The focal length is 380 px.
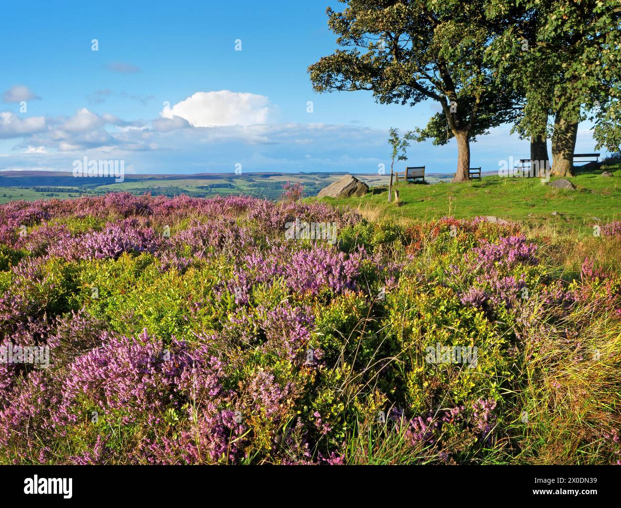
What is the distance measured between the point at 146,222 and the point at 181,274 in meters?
4.56

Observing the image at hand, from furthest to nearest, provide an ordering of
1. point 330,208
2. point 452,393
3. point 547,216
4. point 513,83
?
1. point 513,83
2. point 547,216
3. point 330,208
4. point 452,393

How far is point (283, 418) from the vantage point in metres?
2.62

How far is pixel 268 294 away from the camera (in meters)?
3.81

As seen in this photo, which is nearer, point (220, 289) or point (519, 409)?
point (519, 409)

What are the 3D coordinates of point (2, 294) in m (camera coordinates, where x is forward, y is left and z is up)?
(5.06, 4.11, -0.54)

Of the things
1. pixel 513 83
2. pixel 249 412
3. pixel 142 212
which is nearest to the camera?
pixel 249 412

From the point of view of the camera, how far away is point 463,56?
66.1 feet

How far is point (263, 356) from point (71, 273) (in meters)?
3.99

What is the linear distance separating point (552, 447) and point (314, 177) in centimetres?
5533

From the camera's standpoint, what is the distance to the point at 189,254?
6129 millimetres

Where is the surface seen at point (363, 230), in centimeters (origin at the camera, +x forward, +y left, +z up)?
(724, -101, 45)

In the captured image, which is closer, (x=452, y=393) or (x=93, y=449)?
(x=93, y=449)

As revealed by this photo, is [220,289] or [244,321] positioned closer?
[244,321]

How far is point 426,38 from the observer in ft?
79.3

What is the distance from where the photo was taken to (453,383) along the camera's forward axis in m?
3.16

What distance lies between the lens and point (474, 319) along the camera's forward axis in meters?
3.88

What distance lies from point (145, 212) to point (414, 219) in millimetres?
8222

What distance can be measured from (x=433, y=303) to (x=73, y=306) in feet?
14.9

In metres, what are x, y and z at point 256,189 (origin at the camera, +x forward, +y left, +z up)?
(12.73, 1.82, 2.16)

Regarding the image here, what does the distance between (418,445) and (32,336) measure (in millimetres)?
4472

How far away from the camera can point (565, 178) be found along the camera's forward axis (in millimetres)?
21406

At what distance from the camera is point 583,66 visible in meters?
15.1
